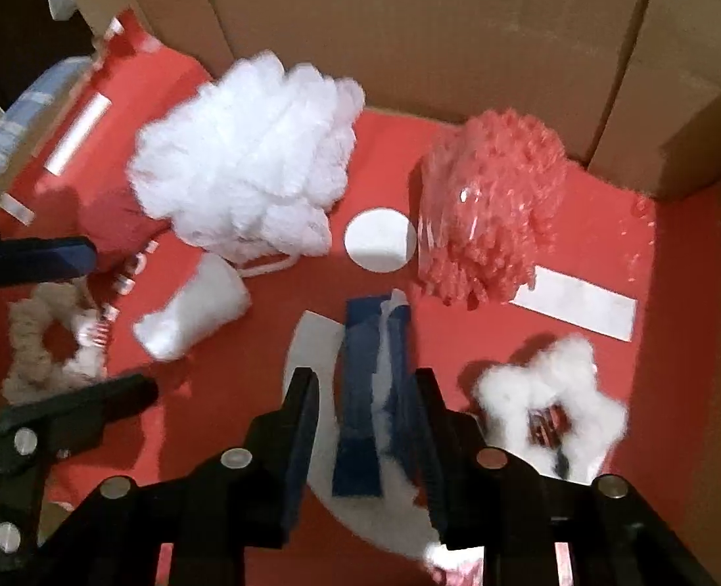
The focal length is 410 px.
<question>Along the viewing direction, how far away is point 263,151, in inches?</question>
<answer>5.2 in</answer>
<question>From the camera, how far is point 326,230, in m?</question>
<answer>0.156 m</answer>
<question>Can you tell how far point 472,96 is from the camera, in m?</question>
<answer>0.173 m</answer>
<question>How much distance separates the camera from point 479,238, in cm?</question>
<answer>12.9 cm</answer>
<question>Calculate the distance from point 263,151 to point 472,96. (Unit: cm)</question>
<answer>10.7 cm</answer>
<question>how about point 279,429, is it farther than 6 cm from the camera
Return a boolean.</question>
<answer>true</answer>
